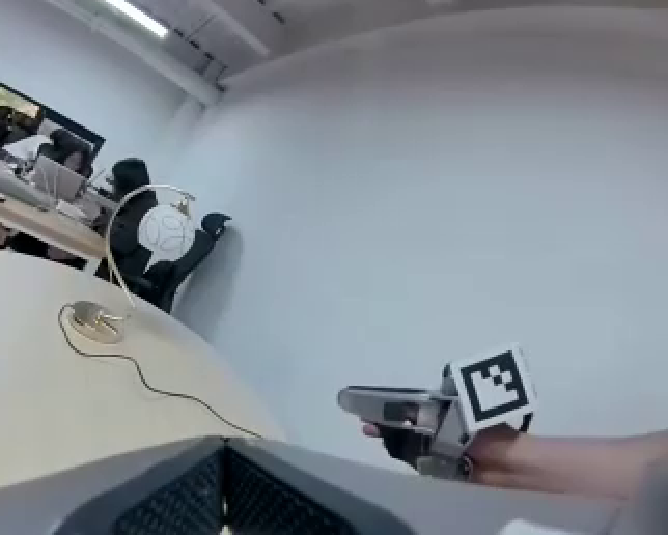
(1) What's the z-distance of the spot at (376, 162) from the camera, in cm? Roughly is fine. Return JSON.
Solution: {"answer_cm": 151}
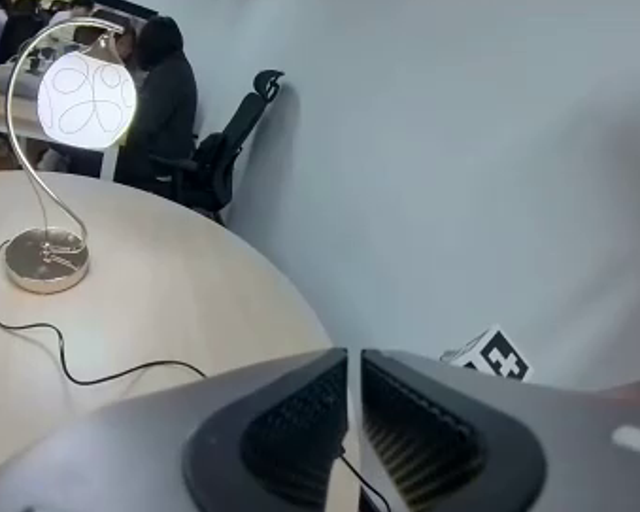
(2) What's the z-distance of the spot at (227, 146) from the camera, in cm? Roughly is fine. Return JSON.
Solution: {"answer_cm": 139}
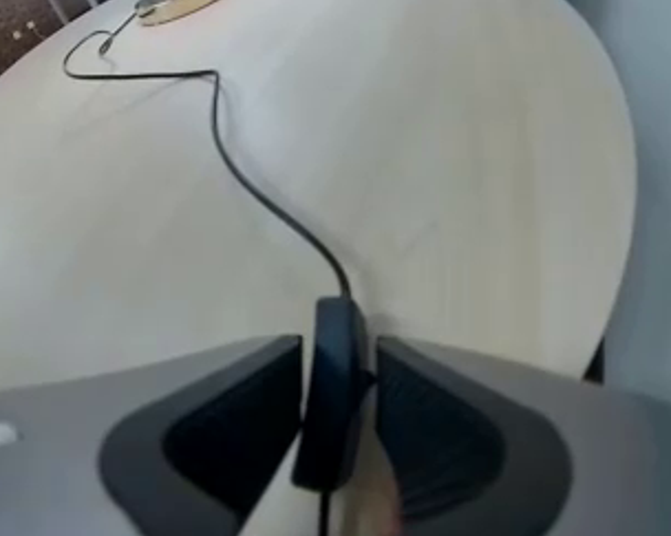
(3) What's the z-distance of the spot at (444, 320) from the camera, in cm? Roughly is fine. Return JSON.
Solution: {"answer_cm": 13}
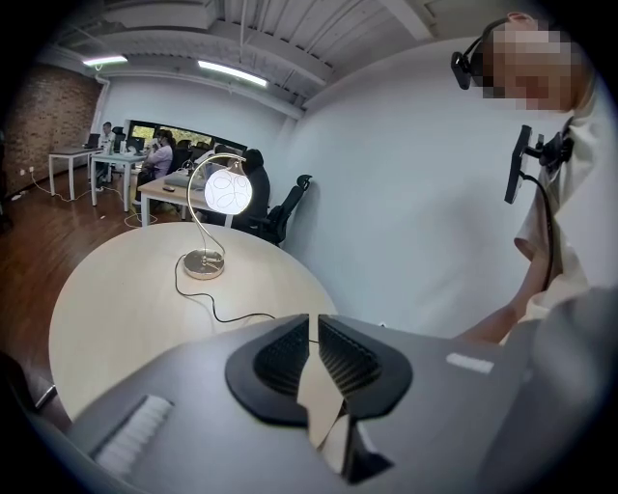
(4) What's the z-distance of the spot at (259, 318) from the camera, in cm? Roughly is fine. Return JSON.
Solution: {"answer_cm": 41}
